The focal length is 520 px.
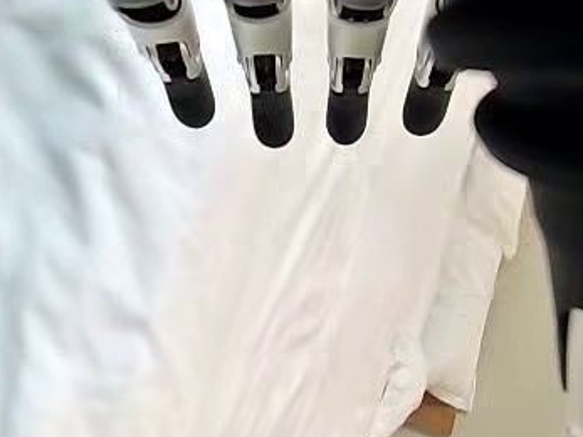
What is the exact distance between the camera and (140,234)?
0.876 ft

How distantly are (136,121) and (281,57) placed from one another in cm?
13.7

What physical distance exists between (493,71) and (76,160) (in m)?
0.23

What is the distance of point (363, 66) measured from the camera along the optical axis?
141 mm

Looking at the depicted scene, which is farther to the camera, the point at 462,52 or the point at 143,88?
the point at 143,88

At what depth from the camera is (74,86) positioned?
25.7 centimetres

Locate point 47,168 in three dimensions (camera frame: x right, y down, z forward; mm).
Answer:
(-112, -23, 261)

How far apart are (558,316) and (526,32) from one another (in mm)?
47

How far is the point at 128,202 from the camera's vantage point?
0.863 feet

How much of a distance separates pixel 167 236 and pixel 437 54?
0.21m

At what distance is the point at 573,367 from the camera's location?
82 millimetres

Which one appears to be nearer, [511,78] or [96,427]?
[511,78]

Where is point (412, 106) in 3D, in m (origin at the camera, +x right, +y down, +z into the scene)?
(0.036, -0.033, 0.155)

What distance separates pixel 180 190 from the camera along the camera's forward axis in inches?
10.58

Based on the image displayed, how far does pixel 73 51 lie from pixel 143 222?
82 millimetres

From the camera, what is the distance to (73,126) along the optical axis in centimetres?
25.9

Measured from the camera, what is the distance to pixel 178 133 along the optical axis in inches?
10.42

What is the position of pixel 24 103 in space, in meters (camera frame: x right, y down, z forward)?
(-0.123, -0.053, 0.262)

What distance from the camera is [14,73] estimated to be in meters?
0.26

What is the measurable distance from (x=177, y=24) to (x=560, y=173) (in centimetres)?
10.0
